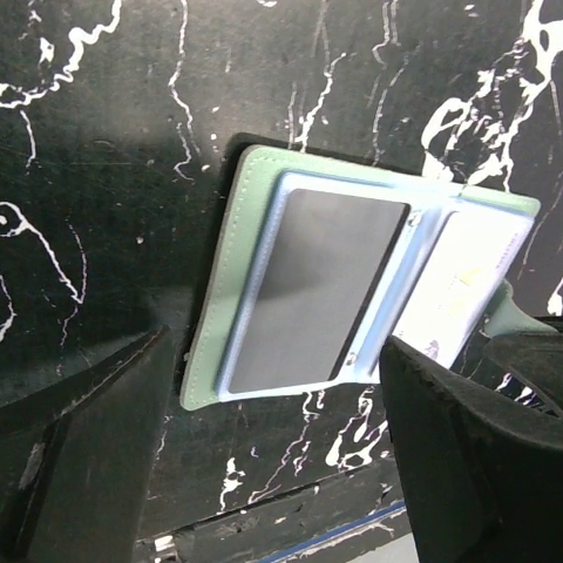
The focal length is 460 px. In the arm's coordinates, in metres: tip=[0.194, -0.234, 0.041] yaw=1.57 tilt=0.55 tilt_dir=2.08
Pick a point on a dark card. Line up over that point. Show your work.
Dark card: at (318, 287)
Going straight down, the gripper lands at: (250, 311)
Gap right in the image ≈ 0.026 m
Gap up in the image ≈ 0.002 m
Image right, in the arm's axes = (cos(yaw), sin(yaw)) = (cos(1.57), sin(1.57)) = (0.001, 1.000)
Image up, in the arm's axes = (-sin(yaw), cos(yaw)) = (-1.000, 0.001)
Move = gap right · image right + gap up · image up = 0.026 · (0.001, 1.000) + 0.002 · (-1.000, 0.001) = (-0.002, 0.026) m
New position = tip + move = (0.194, -0.234) + (-0.002, 0.026) = (0.192, -0.208) m
Distance to move = √((-0.002)² + 0.026²) = 0.026 m
Lined up before moving (within 0.02 m)? 0.026 ≥ 0.02, so no
